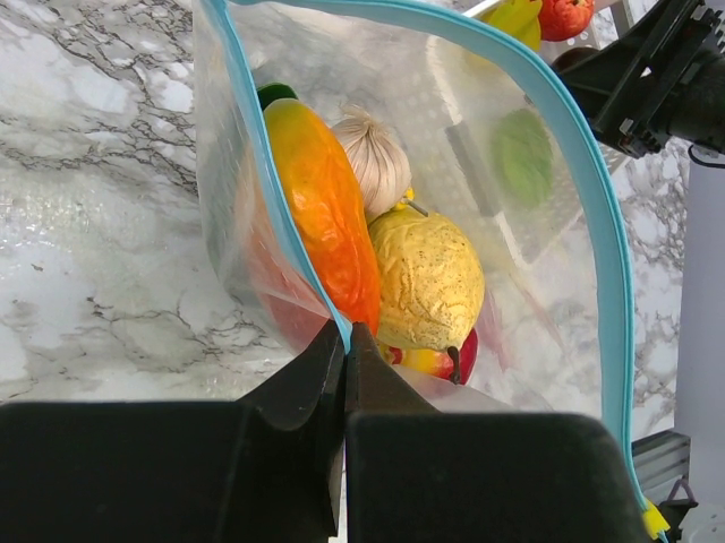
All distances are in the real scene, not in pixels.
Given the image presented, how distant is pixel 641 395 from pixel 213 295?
675 mm

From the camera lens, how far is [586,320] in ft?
1.91

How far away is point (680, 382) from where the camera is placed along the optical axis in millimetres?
769

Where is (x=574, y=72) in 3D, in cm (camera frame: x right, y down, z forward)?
(16.9, -16.4, 35.4)

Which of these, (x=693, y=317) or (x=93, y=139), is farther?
(x=693, y=317)

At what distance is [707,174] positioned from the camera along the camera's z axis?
2.427ft

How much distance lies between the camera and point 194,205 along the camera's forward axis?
31.0cm

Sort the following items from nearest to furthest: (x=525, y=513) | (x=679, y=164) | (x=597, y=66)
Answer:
(x=525, y=513) < (x=597, y=66) < (x=679, y=164)

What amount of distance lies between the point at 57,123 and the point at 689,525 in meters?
0.68

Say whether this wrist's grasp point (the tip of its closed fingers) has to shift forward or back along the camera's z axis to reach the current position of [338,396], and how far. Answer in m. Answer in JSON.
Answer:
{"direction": "back", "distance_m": 0.060}

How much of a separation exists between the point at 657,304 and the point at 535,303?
1.062 ft

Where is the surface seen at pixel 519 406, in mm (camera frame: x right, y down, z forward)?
(179, 151, 513)

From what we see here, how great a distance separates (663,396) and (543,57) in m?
0.58

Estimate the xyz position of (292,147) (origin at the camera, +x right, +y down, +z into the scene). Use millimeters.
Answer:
(-26, -46, 159)

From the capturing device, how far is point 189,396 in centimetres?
31.3

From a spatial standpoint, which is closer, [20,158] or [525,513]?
[525,513]

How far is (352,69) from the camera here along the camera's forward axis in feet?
1.20

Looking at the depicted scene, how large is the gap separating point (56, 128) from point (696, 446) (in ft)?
3.24

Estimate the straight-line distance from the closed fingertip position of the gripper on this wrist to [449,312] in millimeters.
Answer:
76

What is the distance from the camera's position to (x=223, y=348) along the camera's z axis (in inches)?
12.82

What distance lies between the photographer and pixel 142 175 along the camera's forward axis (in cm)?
29.1

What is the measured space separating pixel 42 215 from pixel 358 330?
23.8cm

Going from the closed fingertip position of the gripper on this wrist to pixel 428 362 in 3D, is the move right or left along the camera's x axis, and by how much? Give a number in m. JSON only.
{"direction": "right", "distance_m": 0.039}

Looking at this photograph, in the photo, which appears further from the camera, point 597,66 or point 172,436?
point 597,66

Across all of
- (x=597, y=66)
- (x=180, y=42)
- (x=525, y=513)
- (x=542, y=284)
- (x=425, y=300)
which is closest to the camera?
(x=525, y=513)

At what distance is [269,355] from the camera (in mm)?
345

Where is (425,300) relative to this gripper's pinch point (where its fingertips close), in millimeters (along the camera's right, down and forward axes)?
(34, -8, 58)
